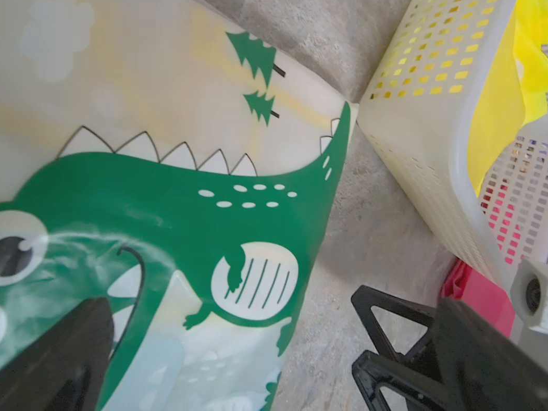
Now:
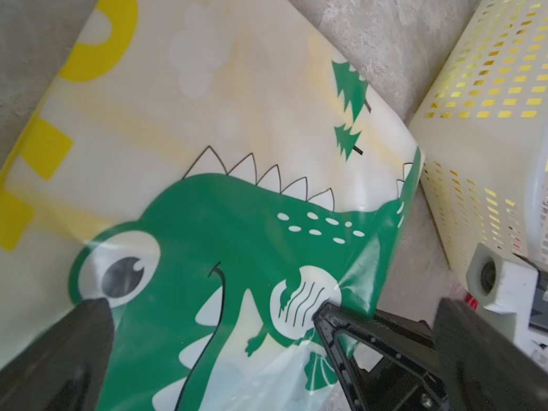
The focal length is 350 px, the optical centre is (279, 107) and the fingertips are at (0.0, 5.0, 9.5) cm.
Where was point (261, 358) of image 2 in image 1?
[207, 333]
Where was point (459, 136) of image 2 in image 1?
[400, 116]
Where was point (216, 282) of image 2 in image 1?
[130, 260]
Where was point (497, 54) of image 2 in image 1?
[435, 26]
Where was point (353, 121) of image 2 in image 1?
[267, 87]
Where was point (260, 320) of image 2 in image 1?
[197, 298]
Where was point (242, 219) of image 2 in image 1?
[148, 197]
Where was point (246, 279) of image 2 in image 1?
[171, 259]
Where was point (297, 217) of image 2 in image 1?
[224, 192]
